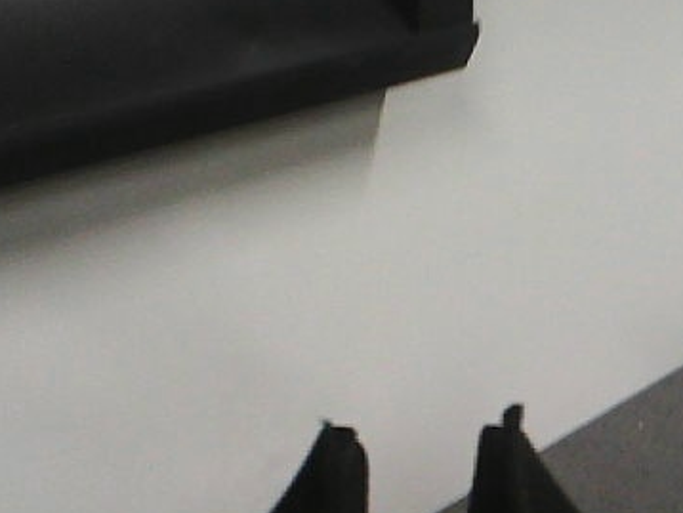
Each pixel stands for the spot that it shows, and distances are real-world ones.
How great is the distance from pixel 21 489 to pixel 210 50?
0.755ft

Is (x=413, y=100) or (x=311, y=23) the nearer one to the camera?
(x=311, y=23)

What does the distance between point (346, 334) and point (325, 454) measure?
445mm

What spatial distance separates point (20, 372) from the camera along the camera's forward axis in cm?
45.0

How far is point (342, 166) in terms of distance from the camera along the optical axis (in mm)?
510

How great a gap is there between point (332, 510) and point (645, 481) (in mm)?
600

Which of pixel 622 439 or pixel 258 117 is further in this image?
pixel 622 439

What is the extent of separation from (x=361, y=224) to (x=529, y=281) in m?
0.150

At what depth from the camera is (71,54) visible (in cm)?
36.8

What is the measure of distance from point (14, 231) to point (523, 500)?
376 mm

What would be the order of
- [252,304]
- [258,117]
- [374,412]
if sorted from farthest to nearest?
1. [374,412]
2. [252,304]
3. [258,117]

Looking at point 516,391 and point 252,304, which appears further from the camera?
point 516,391

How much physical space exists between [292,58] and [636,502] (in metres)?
0.391

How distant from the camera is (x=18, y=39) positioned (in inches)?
14.16

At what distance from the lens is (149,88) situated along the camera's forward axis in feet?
1.247

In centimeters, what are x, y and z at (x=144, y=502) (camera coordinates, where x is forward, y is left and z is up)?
(50.7, 10.2, -12.8)

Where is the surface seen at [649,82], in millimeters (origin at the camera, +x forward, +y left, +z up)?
(627, -211, 119)

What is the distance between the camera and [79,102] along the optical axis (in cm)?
36.8

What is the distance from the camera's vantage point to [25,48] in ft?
1.183

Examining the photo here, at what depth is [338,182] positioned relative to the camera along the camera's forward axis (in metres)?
0.512

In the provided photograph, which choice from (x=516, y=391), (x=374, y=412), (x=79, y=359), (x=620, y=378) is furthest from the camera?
(x=620, y=378)

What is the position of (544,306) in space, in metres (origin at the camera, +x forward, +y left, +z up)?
(0.635, -0.139, -0.034)

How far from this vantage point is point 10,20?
1.175 ft
